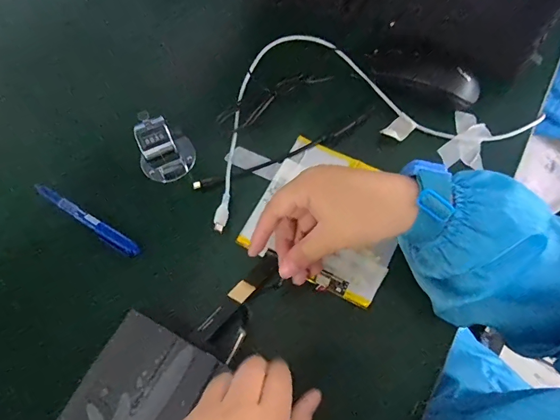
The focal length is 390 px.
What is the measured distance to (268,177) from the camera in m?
0.377

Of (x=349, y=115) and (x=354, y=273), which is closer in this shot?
(x=354, y=273)

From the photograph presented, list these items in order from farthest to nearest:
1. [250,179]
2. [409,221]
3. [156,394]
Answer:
[250,179] > [156,394] > [409,221]

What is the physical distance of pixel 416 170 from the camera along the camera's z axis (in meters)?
0.274

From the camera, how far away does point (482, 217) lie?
25.8 cm

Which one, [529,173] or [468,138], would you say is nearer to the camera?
[468,138]

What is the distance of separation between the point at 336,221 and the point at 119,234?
0.203m

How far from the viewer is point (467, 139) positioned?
1.241ft

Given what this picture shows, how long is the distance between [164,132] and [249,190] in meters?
0.093

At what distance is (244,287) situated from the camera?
1.075 ft

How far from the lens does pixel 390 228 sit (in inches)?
10.67

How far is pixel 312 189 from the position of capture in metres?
0.281

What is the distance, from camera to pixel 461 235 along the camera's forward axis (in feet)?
0.868

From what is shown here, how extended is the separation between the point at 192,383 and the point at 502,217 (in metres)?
0.280

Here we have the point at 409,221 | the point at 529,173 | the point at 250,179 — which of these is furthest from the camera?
the point at 529,173

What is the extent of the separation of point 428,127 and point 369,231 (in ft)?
0.562

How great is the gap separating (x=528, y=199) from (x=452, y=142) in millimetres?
127

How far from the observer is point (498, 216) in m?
0.253

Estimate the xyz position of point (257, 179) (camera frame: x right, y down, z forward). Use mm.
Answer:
(-22, -29, 376)

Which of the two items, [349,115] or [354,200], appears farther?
[349,115]

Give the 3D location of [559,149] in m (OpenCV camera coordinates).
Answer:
(0.844, -0.182, 1.175)

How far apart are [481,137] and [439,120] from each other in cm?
4.3

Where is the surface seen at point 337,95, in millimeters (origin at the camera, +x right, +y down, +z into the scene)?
(60, -118, 404)
